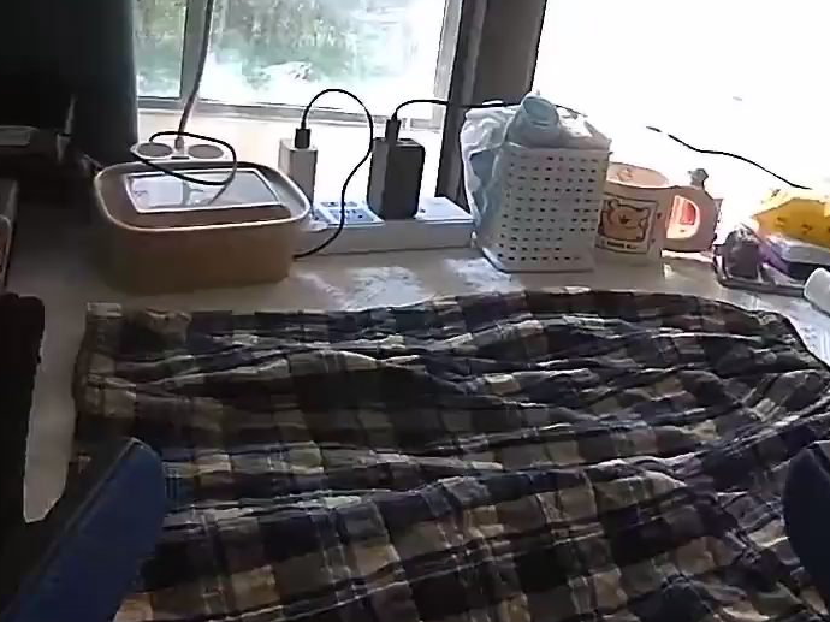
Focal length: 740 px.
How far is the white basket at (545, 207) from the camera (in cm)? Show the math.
Actual span: about 11.4 cm
Edges: (533, 270), (551, 148)
Span in pixels = sqrt((551 - 533)^2 + (270 - 148)^2) = 123 px
Depth = focal length * actual span / span in pixels = 740 * 11.4 / 123 = 68.6 cm
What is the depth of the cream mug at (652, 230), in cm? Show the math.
Actual span: about 8.7 cm
Edges: (646, 261), (663, 175)
Span in pixels = sqrt((663 - 646)^2 + (261 - 175)^2) = 88 px
Depth = focal length * actual span / span in pixels = 740 * 8.7 / 88 = 73.2 cm
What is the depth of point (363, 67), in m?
0.79
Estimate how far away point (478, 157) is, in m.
0.66
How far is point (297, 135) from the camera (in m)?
0.65
